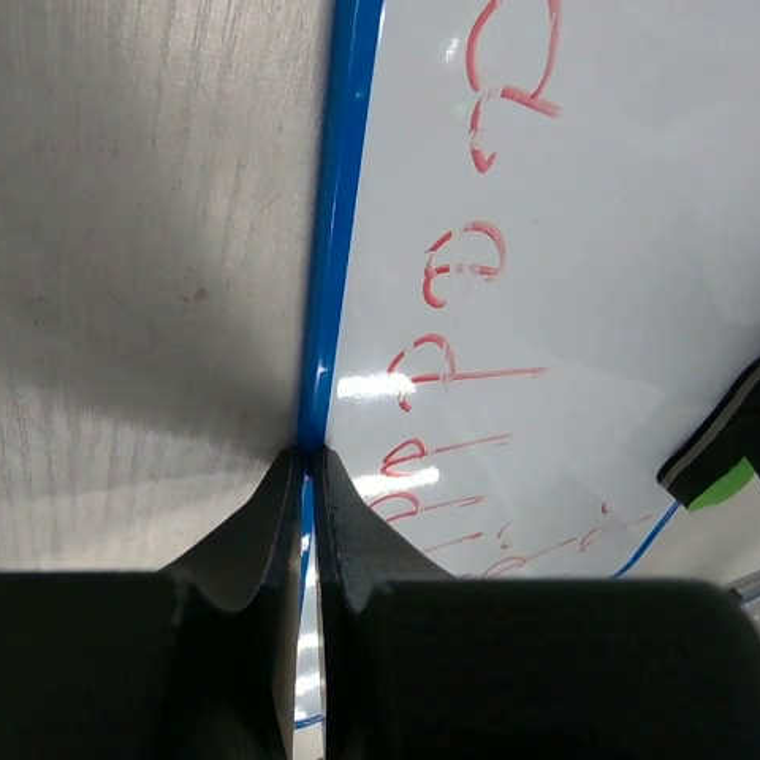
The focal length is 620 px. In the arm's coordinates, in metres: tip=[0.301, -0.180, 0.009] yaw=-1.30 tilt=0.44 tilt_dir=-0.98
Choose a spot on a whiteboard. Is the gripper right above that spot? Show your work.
Whiteboard: at (586, 220)
Spot straight below the gripper: (302, 453)
Offset right in the image ≈ 0.068 m
Offset up in the image ≈ 0.047 m
Image right, in the arm's axes = (cos(yaw), sin(yaw)) = (cos(-1.30), sin(-1.30)) = (0.267, -0.964)
Image up, in the arm's axes = (-sin(yaw), cos(yaw)) = (0.964, 0.267)
Move = offset right × image right + offset up × image up = 0.068 × (0.267, -0.964) + 0.047 × (0.964, 0.267) = (0.063, -0.053) m
Goal = tip + move = (0.301, -0.180) + (0.063, -0.053) = (0.364, -0.233) m
Length of the move = √(0.063² + (-0.053)²) = 0.082 m
Lined up (within 0.02 m)? 0.082 ≥ 0.02, so no
